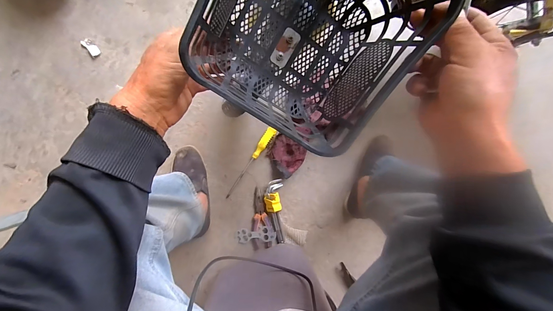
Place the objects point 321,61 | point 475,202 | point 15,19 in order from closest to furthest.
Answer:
point 475,202 → point 321,61 → point 15,19

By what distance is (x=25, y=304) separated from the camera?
0.550 ft

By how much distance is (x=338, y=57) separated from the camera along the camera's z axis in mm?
328

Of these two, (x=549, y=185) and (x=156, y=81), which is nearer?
(x=156, y=81)

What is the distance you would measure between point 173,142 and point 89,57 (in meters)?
0.33

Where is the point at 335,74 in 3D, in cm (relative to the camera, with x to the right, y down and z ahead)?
(8.1, -11.1, 32.7)

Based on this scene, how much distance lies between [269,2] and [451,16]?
19.6cm

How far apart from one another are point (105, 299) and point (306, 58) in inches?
13.44

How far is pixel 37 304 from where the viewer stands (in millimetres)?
170

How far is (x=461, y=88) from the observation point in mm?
195

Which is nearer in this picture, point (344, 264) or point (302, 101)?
point (302, 101)

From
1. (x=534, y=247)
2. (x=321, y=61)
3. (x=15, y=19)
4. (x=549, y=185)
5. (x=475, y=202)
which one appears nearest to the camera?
(x=534, y=247)

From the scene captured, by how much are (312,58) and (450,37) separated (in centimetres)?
16.1

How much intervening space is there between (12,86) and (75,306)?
83.7 cm

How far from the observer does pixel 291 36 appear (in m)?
0.31

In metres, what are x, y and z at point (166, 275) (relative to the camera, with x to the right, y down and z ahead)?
(-0.163, 0.177, 0.353)

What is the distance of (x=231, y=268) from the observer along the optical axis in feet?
2.17

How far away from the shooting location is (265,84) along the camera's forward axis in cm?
32.6

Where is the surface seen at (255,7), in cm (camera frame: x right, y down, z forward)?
(-2.7, -18.3, 29.5)

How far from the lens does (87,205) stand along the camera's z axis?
0.20 metres

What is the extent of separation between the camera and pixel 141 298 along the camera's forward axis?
274 millimetres

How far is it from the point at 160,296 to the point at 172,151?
0.47m

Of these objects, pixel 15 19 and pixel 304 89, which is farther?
pixel 15 19
